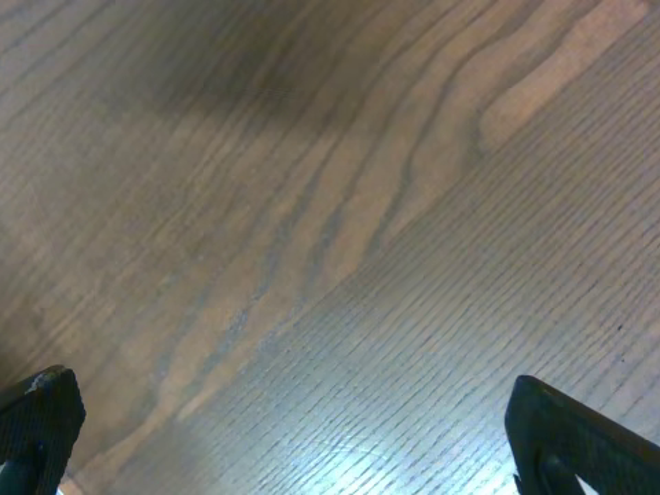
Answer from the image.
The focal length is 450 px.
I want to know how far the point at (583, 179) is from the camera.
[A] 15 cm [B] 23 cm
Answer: [B]
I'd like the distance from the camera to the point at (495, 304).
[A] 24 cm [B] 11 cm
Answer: [A]
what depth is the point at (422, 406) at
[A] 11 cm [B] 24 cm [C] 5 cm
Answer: [B]
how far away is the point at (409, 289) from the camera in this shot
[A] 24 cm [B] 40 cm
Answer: [A]
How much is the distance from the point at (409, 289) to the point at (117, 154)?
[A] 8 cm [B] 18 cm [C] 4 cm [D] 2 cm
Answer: [B]
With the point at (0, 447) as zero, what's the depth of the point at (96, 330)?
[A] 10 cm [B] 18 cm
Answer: [B]
